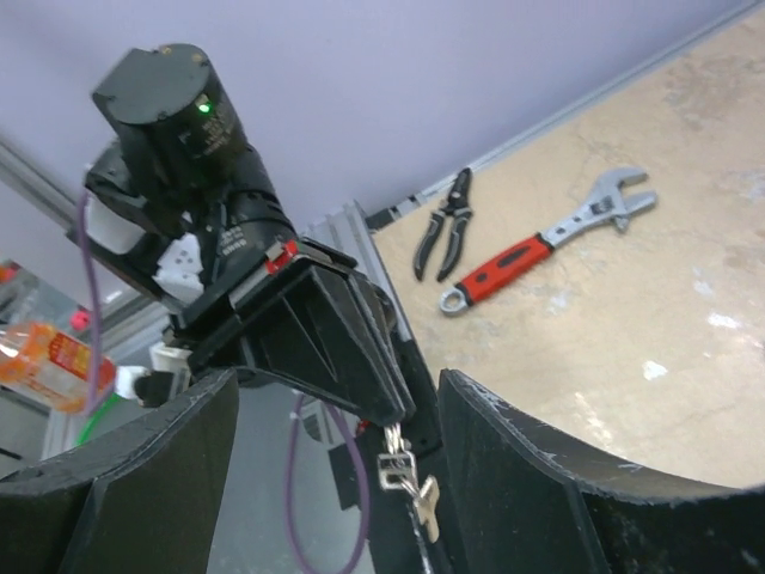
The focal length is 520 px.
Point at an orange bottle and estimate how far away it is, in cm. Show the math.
Location: (38, 359)
Edge pixels: (13, 389), (44, 323)
Apparent size = sqrt((44 - 13)^2 + (389 - 323)^2) = 73 px
Real size: about 9.6 cm
Distance = focal length * real size / apparent size = 520 * 9.6 / 73 = 68.4 cm
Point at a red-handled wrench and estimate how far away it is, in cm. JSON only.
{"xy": [605, 208], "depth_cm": 53.8}
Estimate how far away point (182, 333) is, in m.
0.277
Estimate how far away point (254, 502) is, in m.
0.553
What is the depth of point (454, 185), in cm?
66.7
